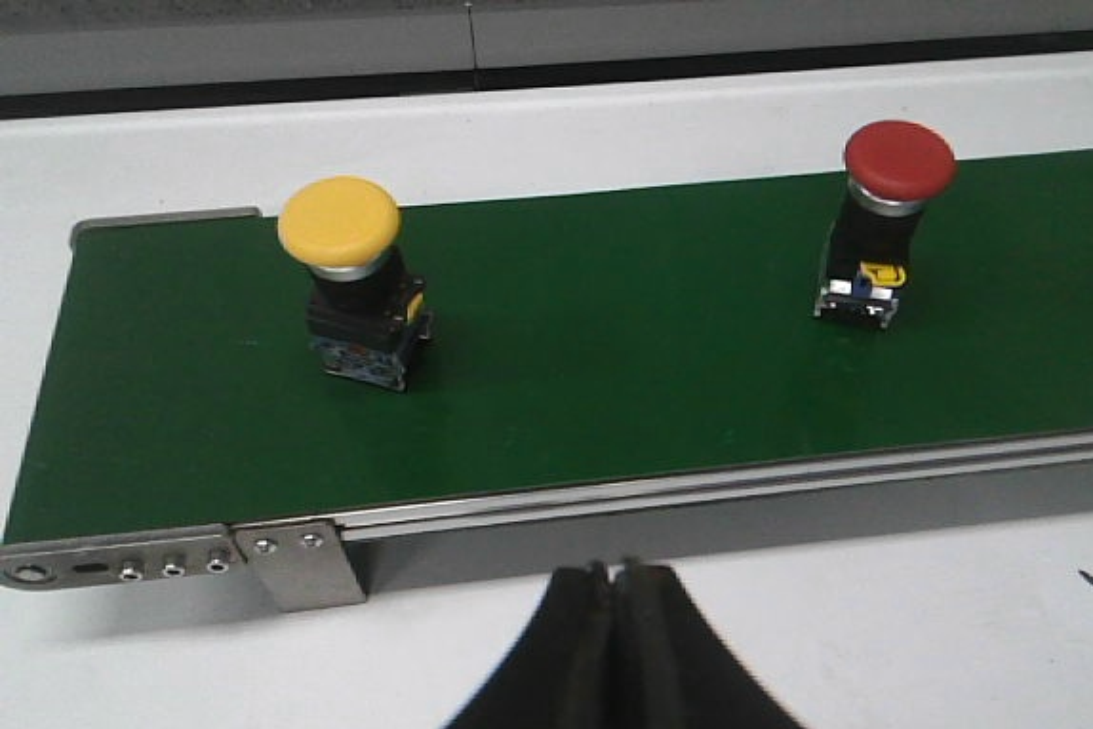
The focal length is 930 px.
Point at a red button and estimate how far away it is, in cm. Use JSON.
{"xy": [903, 162], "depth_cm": 32.4}
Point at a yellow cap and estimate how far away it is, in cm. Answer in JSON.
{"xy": [339, 219], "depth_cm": 29.7}
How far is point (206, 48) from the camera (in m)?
0.527
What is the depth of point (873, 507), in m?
0.409
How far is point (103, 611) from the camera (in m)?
0.374
